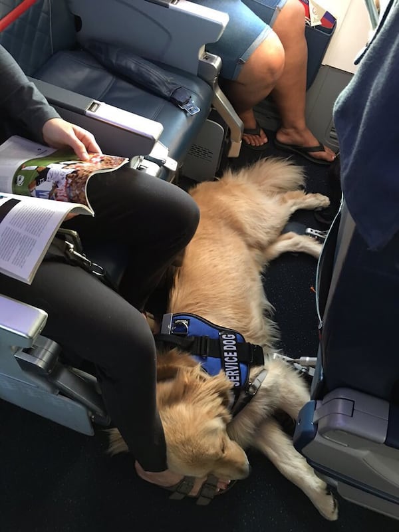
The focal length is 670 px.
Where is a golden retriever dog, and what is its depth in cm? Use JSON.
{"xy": [247, 312], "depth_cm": 166.9}
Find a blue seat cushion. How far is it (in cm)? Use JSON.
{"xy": [132, 96], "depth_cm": 169.2}
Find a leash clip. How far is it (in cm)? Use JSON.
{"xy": [83, 260], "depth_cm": 126.2}
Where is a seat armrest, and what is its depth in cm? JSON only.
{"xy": [104, 122], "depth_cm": 148.0}
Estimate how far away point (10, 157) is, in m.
1.362
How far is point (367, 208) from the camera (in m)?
0.950
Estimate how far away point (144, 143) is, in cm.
148.4
